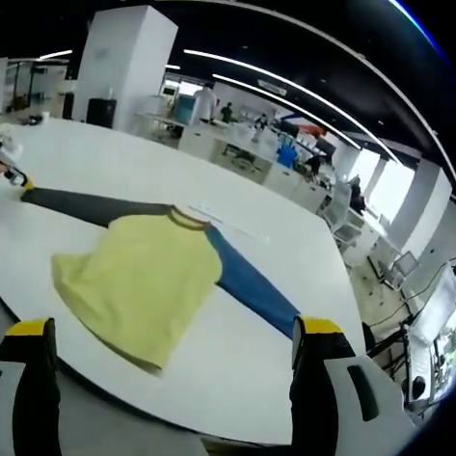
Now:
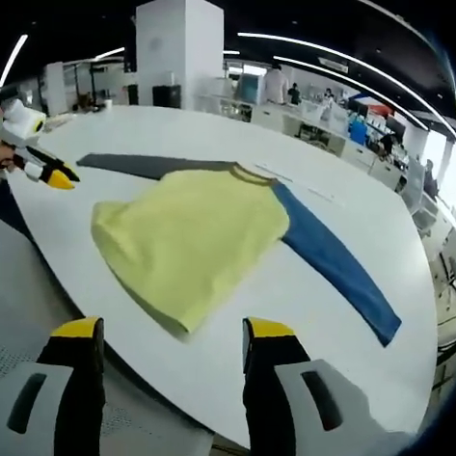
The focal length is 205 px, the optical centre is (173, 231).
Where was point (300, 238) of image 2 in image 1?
[232, 281]
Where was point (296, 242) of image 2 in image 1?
[229, 285]
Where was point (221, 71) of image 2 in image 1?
[159, 88]
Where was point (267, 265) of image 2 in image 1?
[207, 307]
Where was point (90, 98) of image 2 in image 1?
[24, 101]
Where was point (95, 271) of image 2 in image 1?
[71, 327]
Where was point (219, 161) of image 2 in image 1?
[158, 204]
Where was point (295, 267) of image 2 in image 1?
[229, 306]
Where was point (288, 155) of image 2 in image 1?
[219, 191]
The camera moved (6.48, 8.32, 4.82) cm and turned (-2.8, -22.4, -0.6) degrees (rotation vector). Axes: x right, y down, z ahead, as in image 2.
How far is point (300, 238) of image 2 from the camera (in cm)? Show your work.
In image 1: (232, 281)
Lens distortion: too large to triangulate
Depth by eye ≈ 32.5 cm
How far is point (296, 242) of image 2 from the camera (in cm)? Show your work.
In image 1: (229, 285)
Lens distortion: too large to triangulate
Depth by eye ≈ 31.8 cm
